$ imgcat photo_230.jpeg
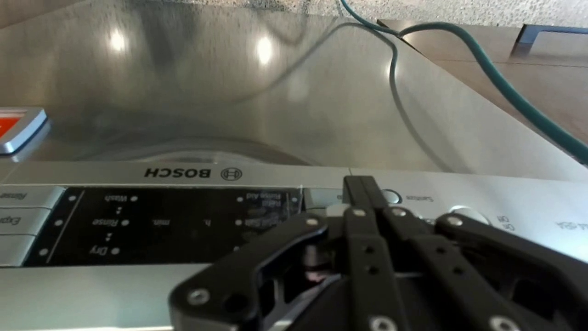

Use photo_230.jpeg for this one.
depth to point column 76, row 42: 42.6 centimetres.
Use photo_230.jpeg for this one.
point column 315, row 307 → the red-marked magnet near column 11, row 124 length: 24.5 centimetres.
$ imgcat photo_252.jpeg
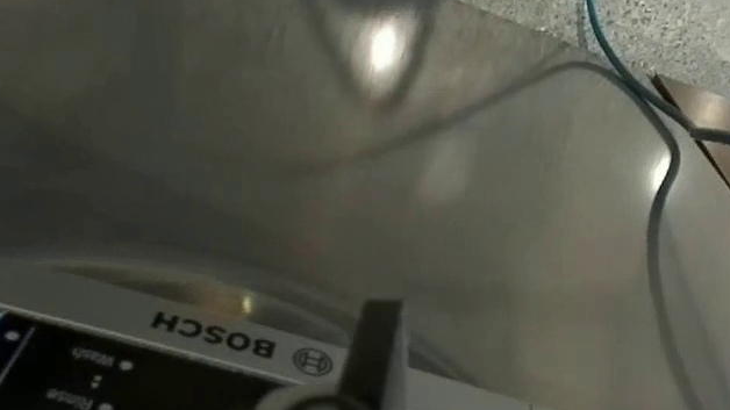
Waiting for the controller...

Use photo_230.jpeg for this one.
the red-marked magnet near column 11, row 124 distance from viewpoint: 22.2 centimetres.
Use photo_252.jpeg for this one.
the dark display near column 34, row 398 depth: 21.5 centimetres.
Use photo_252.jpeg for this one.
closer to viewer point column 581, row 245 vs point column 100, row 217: Point column 100, row 217.
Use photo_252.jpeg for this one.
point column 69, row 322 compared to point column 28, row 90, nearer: Point column 69, row 322.
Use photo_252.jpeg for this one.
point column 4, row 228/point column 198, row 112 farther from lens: Point column 198, row 112.
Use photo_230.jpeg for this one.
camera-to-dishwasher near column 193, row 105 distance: 30.2 centimetres.
